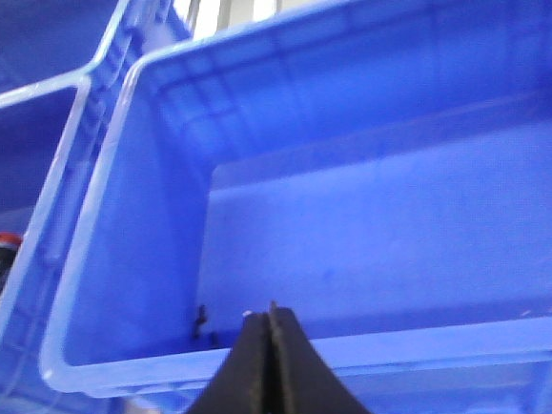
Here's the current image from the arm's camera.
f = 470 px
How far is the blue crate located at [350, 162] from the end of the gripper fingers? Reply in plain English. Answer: Straight-line range from the fingertips to the blue crate located at [350, 162]: 412mm.
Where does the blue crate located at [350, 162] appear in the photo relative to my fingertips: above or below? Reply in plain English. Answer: The blue crate located at [350, 162] appears above the fingertips in the photo.
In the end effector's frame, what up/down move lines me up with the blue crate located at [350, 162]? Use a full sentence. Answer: The TCP, moving up or down in the end effector's frame to center on the blue crate located at [350, 162], needs to go 51mm down.
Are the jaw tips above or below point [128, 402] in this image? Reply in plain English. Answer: The jaw tips appear above point [128, 402] in the image.
